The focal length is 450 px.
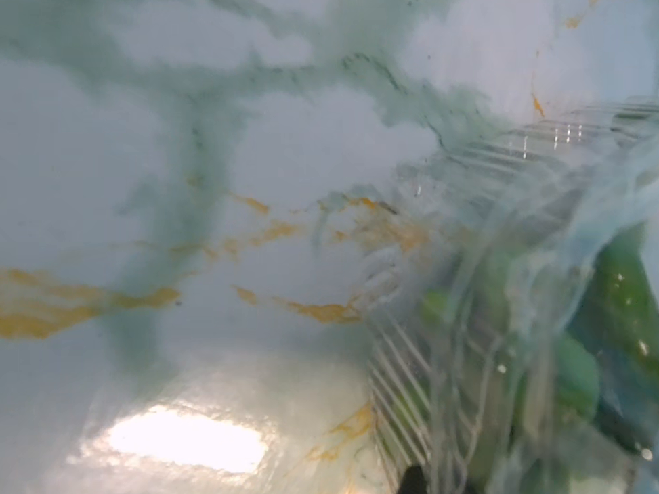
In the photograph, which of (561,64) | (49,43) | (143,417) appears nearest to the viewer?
(49,43)

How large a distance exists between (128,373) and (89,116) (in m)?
0.044

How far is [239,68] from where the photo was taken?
0.086 m

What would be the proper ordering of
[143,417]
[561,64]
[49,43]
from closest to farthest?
[49,43] → [143,417] → [561,64]

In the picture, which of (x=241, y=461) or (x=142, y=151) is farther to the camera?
(x=241, y=461)

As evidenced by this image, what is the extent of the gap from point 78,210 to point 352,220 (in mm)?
50

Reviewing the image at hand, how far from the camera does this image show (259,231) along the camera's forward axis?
98mm

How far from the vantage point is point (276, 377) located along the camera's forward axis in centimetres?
11.1

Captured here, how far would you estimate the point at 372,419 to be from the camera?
13.0 cm

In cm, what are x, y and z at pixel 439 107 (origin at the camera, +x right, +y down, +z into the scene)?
(2.7, -3.2, 10.7)

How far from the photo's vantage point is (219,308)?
100mm

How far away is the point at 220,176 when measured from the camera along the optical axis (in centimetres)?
9.1

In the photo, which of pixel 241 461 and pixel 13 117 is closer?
pixel 13 117

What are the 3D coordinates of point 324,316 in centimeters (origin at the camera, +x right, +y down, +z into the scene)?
(0.0, 1.5, 11.1)

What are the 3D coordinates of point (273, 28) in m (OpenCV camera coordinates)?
(-0.009, -0.038, 0.086)

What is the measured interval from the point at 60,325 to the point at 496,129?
10.3 cm

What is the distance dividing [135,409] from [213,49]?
0.213ft

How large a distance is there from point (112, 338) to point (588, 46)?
140 millimetres

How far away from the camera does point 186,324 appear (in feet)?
0.319

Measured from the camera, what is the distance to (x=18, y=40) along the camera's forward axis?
0.074 meters

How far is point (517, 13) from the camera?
4.25 inches

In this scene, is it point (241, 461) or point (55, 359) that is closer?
point (55, 359)
